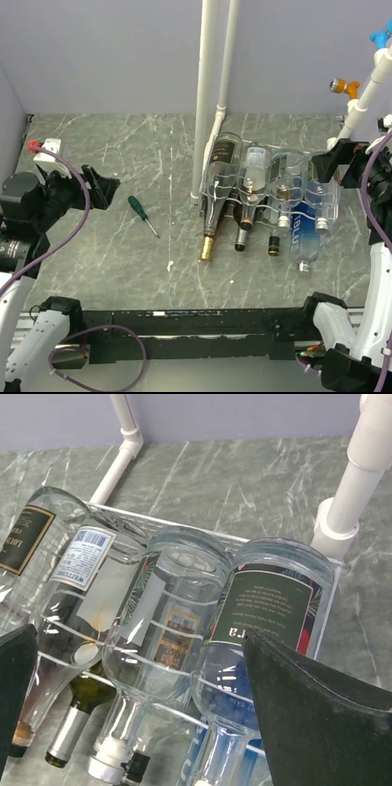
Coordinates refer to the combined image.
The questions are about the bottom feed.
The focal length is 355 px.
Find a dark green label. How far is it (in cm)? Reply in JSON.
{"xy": [265, 607], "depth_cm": 27.9}
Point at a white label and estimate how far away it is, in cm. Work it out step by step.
Pixel: (86, 552)
Edge pixels: (68, 583), (98, 528)
Apparent size = sqrt((98 - 68)**2 + (583 - 528)**2) = 63 px
Physical size ~ 6.6 cm
Depth = focal length * physical size / apparent size = 355 * 6.6 / 63 = 37.2 cm
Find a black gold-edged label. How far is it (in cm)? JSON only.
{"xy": [18, 539], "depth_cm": 39.1}
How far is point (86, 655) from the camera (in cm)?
37.0
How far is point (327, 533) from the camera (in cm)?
32.3
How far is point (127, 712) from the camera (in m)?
0.325
